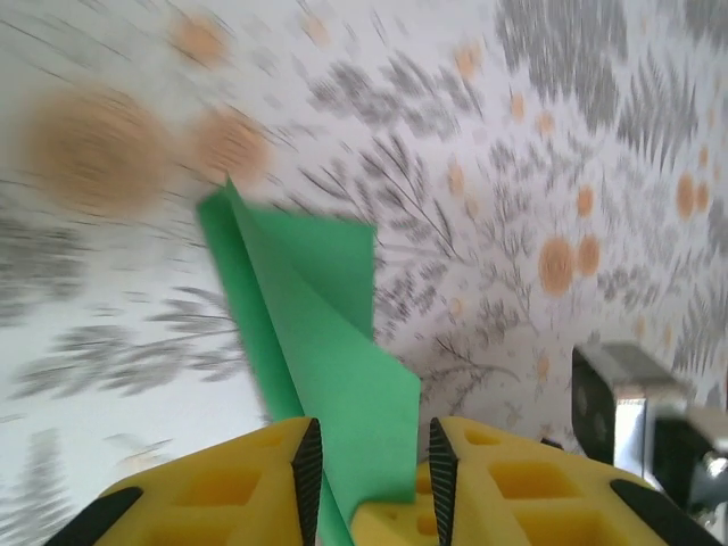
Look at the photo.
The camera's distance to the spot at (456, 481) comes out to 6.8 centimeters.
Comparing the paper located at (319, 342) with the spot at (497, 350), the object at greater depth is the spot at (497, 350).
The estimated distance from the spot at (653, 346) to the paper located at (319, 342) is 35.6 centimeters.
